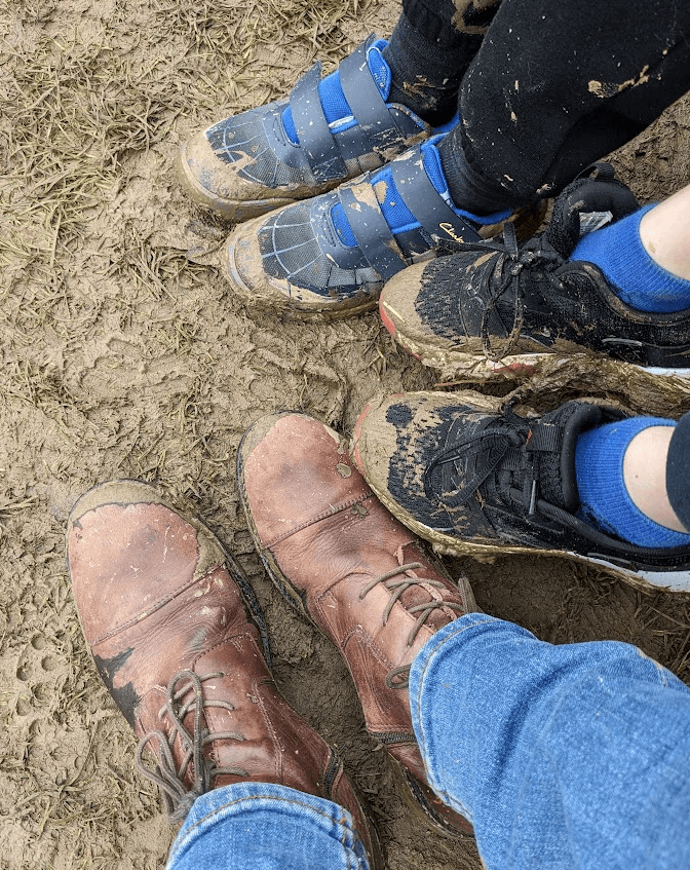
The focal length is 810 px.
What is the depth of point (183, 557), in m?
0.539
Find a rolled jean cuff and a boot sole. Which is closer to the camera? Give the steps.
Rolled jean cuff: pixel (426, 687), depth: about 41.0 cm
Boot sole: pixel (296, 603), depth: about 54.6 cm
Depths: 41.0 < 54.6
Closer to the camera: rolled jean cuff
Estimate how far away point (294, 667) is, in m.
0.558
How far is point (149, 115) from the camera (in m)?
0.582
